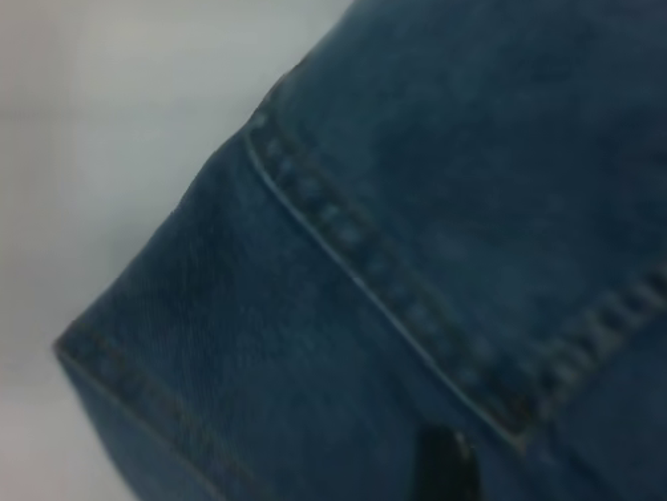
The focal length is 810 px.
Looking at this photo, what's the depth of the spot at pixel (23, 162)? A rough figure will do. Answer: It's 24 cm away.
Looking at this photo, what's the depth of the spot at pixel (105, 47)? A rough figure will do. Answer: It's 23 cm away.
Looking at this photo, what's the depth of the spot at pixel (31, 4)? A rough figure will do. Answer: It's 24 cm away.
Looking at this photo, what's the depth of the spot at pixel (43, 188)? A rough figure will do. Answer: It's 24 cm away.
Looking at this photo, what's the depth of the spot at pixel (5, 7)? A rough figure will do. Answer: It's 24 cm away.
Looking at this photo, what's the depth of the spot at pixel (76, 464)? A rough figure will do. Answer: It's 24 cm away.
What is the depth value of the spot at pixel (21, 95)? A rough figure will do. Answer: The spot at pixel (21, 95) sits about 24 cm away.
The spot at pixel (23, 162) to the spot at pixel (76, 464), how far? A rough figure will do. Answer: Close to 9 cm.
